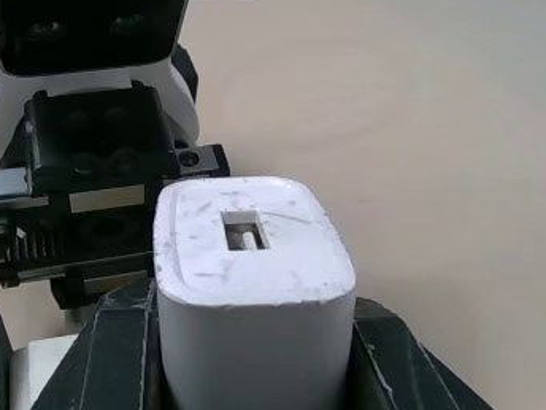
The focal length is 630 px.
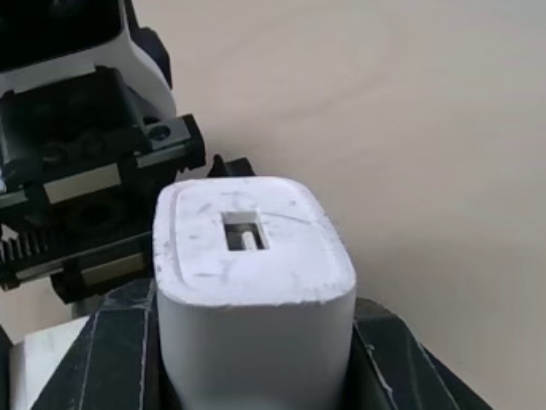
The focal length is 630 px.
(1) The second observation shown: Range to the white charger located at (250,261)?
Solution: Approximately 7.0 centimeters.
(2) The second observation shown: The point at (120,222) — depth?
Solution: Approximately 16.2 centimeters.
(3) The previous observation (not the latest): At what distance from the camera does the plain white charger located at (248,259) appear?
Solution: Approximately 7.1 centimeters.
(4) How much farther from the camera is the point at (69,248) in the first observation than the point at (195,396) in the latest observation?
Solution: 8.7 centimeters.
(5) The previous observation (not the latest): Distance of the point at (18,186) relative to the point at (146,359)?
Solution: Approximately 9.1 centimeters.
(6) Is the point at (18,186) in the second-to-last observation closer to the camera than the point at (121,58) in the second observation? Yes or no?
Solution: Yes.
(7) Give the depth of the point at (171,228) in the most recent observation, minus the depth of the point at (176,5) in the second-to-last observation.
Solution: -5.2 centimeters.
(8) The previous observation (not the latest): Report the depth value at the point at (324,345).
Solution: Approximately 6.8 centimeters.
